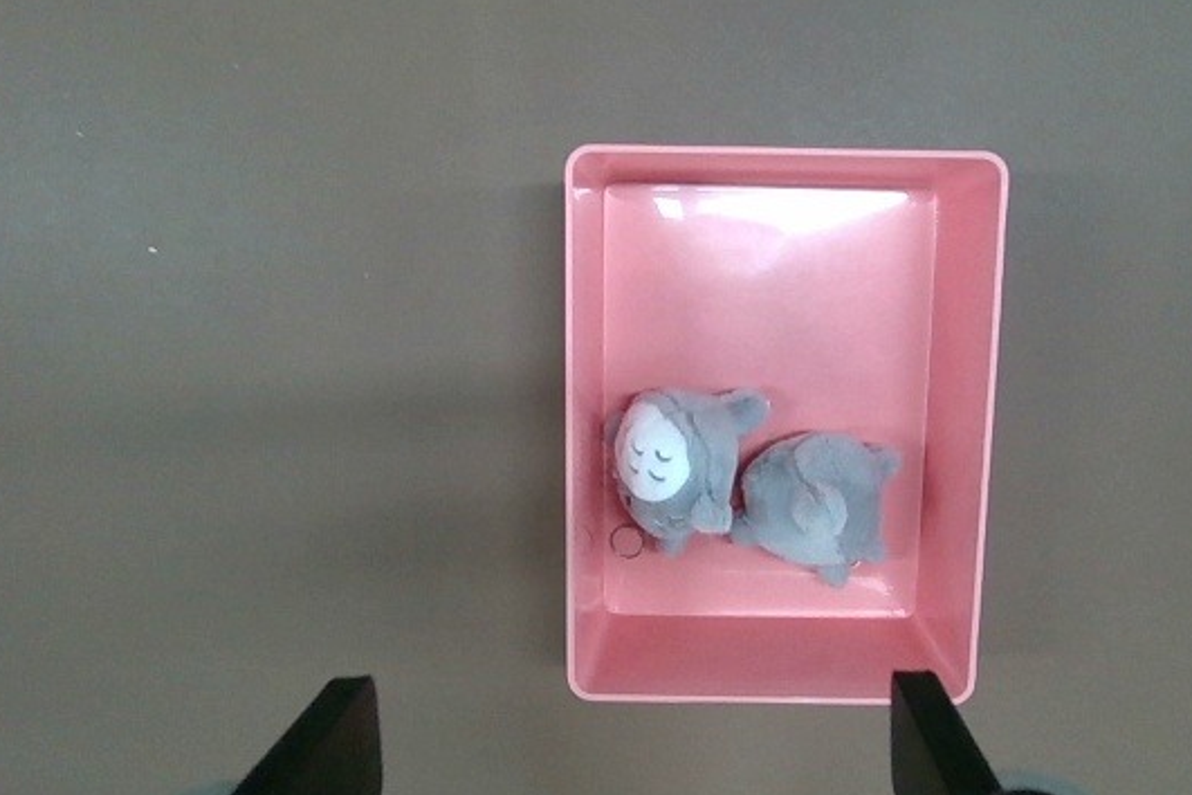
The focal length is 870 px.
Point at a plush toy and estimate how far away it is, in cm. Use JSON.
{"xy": [813, 486], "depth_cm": 51.9}
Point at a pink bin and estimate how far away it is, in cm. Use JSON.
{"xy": [824, 279], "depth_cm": 57.6}
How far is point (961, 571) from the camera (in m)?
0.526
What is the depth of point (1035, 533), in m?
0.601
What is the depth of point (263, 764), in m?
0.119
